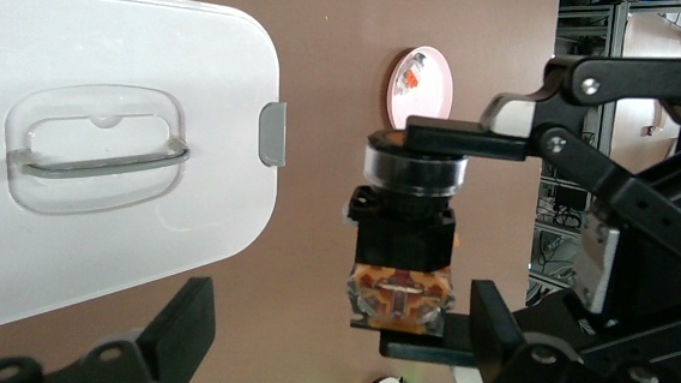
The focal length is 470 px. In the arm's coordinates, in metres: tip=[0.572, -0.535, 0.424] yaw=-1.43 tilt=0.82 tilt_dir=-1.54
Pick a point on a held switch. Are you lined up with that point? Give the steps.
Held switch: at (401, 252)
Going straight down, the gripper lands at: (341, 307)
Offset right in the picture ≈ 0.001 m
Offset up in the picture ≈ 0.028 m
Picture right, in the arm's axes = (cos(yaw), sin(yaw)) = (cos(-1.43), sin(-1.43)) = (0.140, -0.990)
Picture up, in the arm's axes = (-sin(yaw), cos(yaw)) = (0.990, 0.140)
Move = offset right × picture right + offset up × picture up = 0.001 × (0.140, -0.990) + 0.028 × (0.990, 0.140) = (0.028, 0.003) m
Goal = tip + move = (0.572, -0.535) + (0.028, 0.003) = (0.600, -0.532) m
Length of the move = √(0.028² + 0.003²) = 0.028 m
Lined up (within 0.02 m)? 0.028 ≥ 0.02, so no
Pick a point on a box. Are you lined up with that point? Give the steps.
Box: at (103, 78)
Going straight down, the gripper lands at: (341, 307)
Offset right in the picture ≈ 0.013 m (measured parallel to the ground, though from here the point appears left of the landing spot)
Offset up in the picture ≈ 0.074 m
Picture right, in the arm's axes = (cos(yaw), sin(yaw)) = (cos(-1.43), sin(-1.43)) = (0.140, -0.990)
Picture up, in the arm's axes = (-sin(yaw), cos(yaw)) = (0.990, 0.140)
Move = offset right × picture right + offset up × picture up = 0.013 × (0.140, -0.990) + 0.074 × (0.990, 0.140) = (0.075, -0.003) m
Goal = tip + move = (0.572, -0.535) + (0.075, -0.003) = (0.647, -0.538) m
Length of the move = √(0.075² + (-0.003)²) = 0.075 m
Lined up (within 0.02 m)? 0.075 ≥ 0.02, so no
